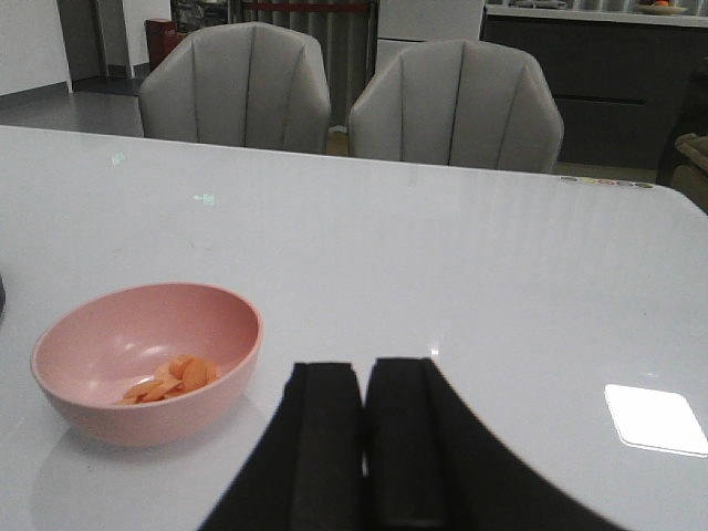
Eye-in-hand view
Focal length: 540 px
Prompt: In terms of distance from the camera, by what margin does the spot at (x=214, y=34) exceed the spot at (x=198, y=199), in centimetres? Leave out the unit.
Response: 67.2

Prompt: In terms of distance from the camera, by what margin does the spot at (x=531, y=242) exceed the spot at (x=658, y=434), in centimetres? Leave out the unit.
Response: 26.7

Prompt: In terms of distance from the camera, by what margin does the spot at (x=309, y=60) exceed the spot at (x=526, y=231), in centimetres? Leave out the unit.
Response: 66.7

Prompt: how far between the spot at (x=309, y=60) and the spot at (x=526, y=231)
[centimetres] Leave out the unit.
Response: 85.9

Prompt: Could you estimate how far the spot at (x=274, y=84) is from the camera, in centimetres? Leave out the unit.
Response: 136.9

